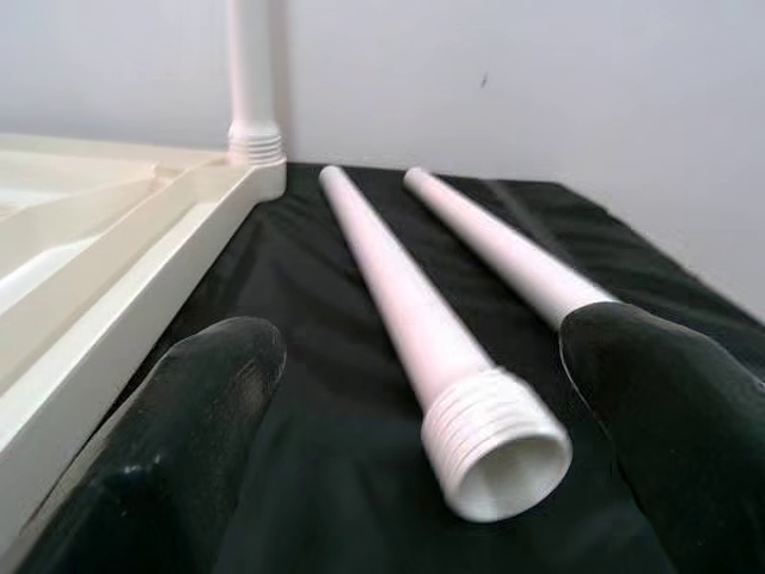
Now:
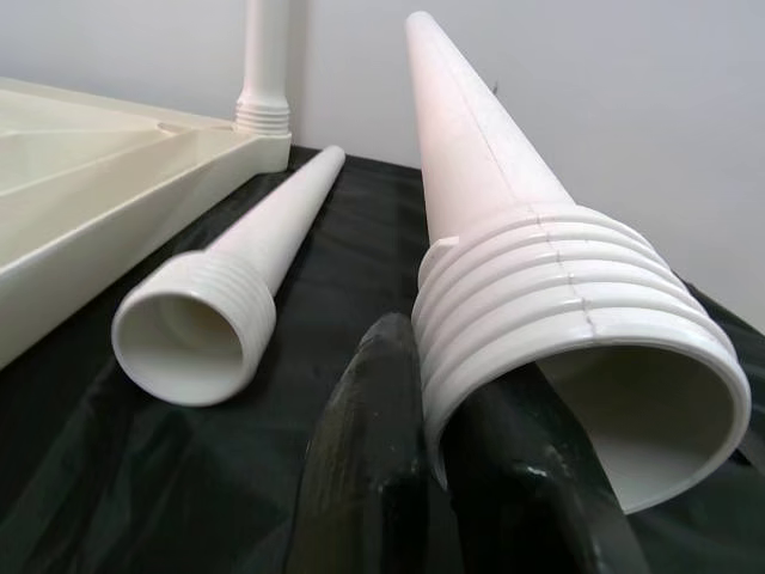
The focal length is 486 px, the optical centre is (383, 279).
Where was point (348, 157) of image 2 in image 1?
[348, 170]
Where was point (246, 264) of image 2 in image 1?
hidden
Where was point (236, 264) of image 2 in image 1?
hidden
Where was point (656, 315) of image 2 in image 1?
on the gripper
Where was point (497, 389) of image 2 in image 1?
on the gripper
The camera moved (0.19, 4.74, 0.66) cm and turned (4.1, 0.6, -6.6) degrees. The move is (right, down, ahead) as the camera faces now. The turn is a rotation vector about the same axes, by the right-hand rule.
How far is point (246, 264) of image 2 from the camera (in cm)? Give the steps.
Same point in image 1: hidden, so can't triangulate
Depth by eye ≈ 18.3 cm
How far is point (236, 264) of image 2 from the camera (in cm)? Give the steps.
Same point in image 1: hidden, so can't triangulate
Depth by eye ≈ 17.8 cm
